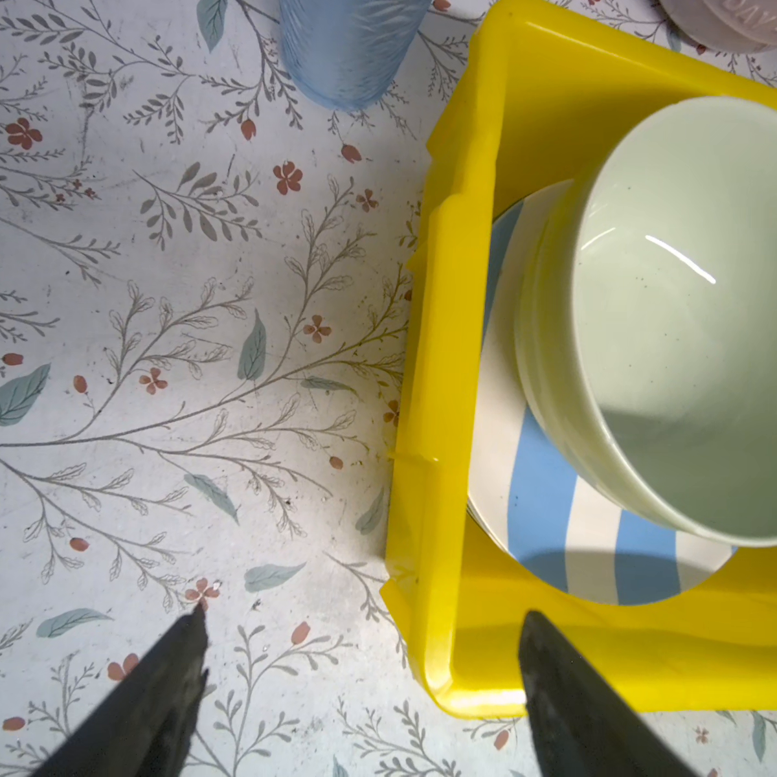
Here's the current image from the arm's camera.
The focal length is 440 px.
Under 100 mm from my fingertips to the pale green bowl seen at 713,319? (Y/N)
N

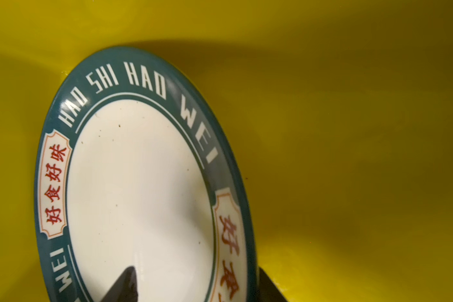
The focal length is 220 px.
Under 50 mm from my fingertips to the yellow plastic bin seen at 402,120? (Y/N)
N

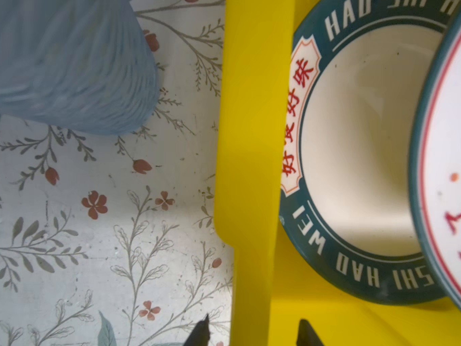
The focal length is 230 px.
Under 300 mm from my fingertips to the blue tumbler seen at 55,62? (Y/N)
Y

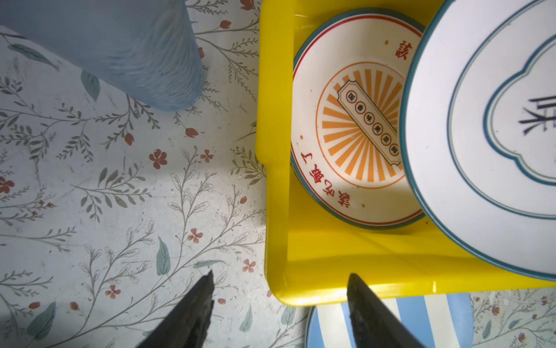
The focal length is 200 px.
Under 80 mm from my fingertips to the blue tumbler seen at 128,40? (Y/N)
N

